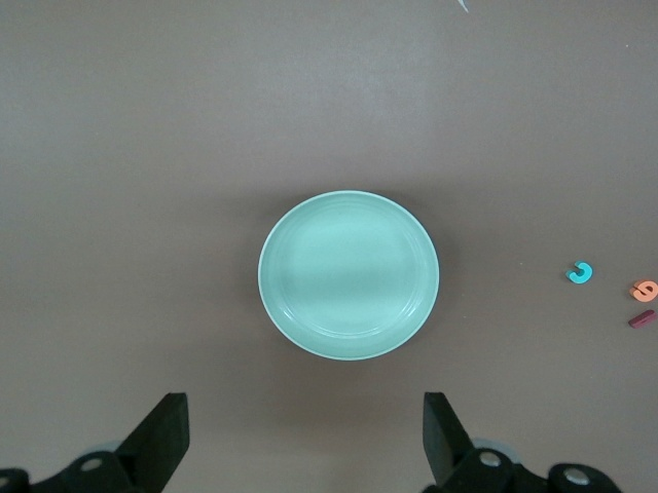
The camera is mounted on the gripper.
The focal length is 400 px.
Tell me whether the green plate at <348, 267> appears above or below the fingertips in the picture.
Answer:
above
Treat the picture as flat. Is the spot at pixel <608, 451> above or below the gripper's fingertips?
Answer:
below
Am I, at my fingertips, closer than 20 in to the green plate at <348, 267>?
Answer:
yes
